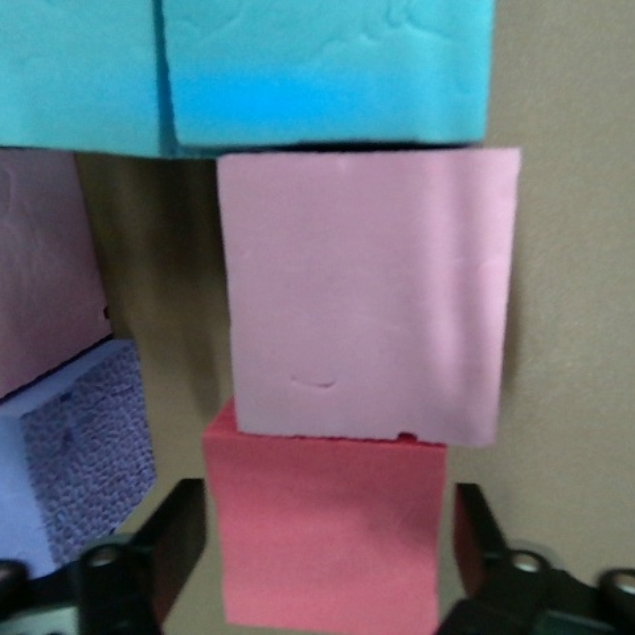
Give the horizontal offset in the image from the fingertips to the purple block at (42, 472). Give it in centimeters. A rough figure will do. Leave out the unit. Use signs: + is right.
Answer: -8
